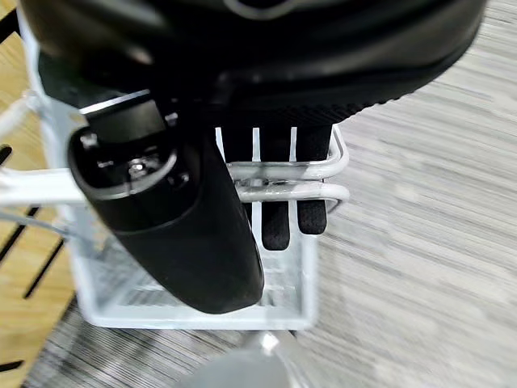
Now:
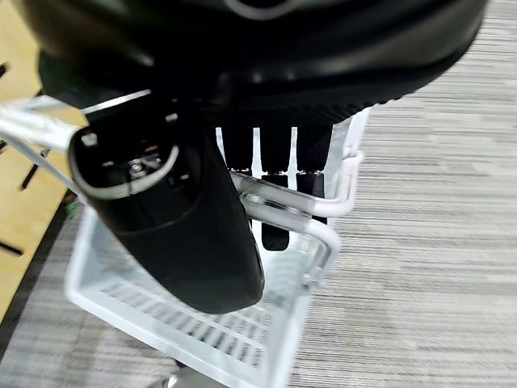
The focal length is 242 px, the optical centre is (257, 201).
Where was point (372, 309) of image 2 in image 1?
[467, 325]
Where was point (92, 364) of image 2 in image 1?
hidden
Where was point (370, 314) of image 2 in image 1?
[463, 328]
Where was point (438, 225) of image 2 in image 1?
out of view
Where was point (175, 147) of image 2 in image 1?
moved
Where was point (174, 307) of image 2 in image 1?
[328, 270]
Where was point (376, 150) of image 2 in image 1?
[513, 155]
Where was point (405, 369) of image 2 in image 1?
out of view
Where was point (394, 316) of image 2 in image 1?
[489, 338]
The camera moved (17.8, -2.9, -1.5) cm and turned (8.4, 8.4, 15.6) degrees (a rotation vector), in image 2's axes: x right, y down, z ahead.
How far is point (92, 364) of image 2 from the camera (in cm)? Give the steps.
In image 1: hidden, so can't triangulate
Estimated depth ≈ 55.1 cm
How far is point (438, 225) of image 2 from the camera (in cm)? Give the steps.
In image 1: out of view, so can't triangulate
Estimated depth ≈ 67.0 cm
